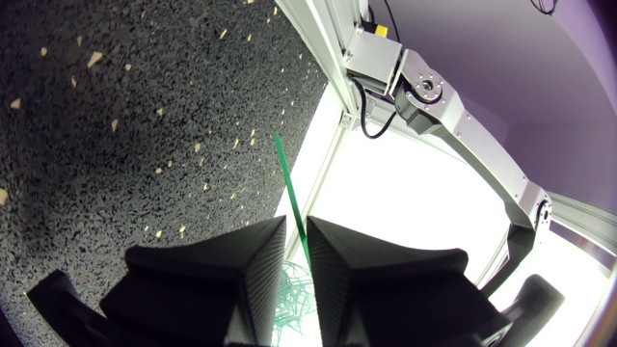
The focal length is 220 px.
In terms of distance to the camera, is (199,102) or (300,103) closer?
(199,102)

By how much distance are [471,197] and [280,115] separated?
2.330ft

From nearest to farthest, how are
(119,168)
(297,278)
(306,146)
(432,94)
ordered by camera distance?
(119,168), (432,94), (306,146), (297,278)

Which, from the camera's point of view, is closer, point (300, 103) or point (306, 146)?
point (300, 103)

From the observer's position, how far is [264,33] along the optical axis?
0.12 metres

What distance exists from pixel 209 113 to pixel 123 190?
0.06 m

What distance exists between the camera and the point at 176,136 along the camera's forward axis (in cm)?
9.5

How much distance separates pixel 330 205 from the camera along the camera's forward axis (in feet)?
2.31

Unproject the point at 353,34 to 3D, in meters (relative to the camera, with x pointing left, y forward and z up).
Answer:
(-0.061, 0.212, 0.145)

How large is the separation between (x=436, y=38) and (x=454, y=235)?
1.45 meters

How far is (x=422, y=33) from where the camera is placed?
1258 mm

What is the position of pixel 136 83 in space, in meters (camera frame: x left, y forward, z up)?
(0.061, 0.061, 0.030)

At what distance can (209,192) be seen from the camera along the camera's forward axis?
142 mm

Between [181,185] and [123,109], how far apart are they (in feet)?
0.20

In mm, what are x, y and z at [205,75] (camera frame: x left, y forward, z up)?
(46, 95, 43)

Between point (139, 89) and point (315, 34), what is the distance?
136 mm

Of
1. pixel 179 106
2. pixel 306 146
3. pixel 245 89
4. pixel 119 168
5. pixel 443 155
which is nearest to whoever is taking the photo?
pixel 119 168

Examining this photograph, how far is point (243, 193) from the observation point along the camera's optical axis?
19.5cm

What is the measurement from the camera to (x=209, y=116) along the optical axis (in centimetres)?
11.2

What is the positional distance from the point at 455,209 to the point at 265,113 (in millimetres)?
706

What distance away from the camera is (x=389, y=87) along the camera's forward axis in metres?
0.26

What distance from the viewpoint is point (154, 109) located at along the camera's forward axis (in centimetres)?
7.5

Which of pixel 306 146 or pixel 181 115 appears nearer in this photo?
pixel 181 115
